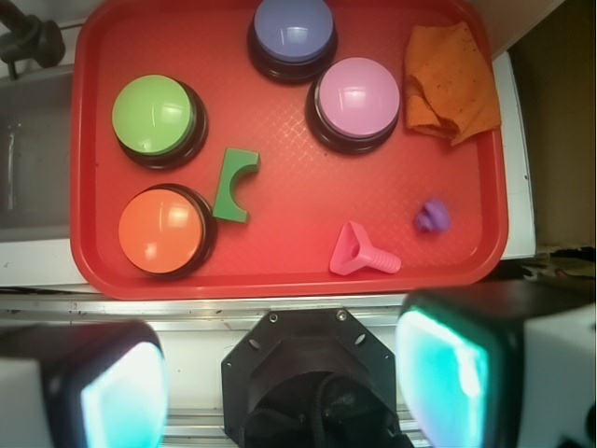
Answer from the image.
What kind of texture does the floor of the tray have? It has a fine, raised crisscross texture.
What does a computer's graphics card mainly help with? Rendering images and video
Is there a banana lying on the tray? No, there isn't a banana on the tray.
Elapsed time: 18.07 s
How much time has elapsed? 18.07 s
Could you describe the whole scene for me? A red tray is seen from above, holding four round push buttons with colored domes, a green block with a curved cutout, an orange cloth, a pink funnel-like piece and a small purple object. Part of a gray sink and a dark faucet shows at the left. Dark gripper parts with glowing cyan patches fill the bottom corners, with a black mount between them.
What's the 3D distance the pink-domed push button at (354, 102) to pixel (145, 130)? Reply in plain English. 184 mm
